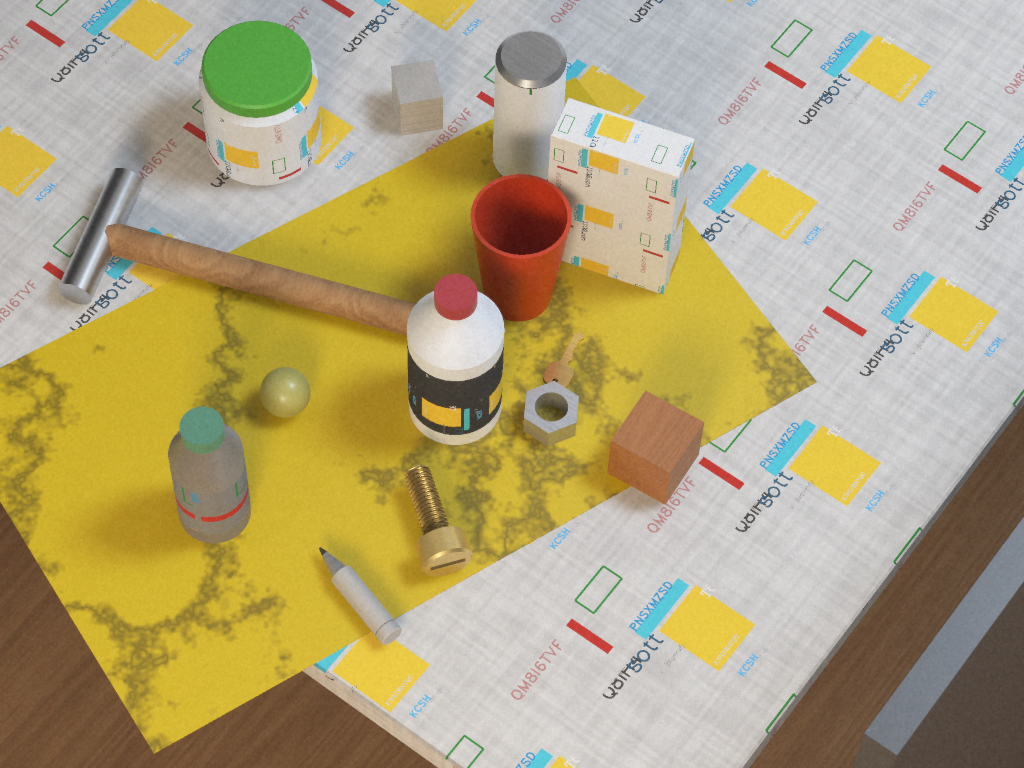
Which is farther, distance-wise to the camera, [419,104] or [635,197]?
[419,104]

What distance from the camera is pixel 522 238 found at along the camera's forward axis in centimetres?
205.5

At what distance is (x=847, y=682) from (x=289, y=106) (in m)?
0.966

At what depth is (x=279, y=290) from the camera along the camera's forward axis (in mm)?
2045

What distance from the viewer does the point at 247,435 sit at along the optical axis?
6.580 ft

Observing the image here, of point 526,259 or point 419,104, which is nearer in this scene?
point 526,259

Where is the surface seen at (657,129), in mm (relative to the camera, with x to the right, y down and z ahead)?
(104, -182, 1958)

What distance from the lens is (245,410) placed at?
6.614 feet

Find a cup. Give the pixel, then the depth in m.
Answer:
[520,229], 2.047 m

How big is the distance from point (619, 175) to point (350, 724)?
884 mm

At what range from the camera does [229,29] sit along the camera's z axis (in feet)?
6.771

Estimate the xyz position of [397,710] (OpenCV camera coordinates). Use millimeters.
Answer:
(-80, 227, 1899)

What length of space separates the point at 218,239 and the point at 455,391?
0.876 feet

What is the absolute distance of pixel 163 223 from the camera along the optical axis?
6.883ft

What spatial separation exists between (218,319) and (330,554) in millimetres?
222

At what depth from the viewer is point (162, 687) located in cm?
190.3

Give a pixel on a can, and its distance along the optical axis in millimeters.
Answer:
(527, 101), 2023 millimeters

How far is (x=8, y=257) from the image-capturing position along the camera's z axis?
2.080 metres
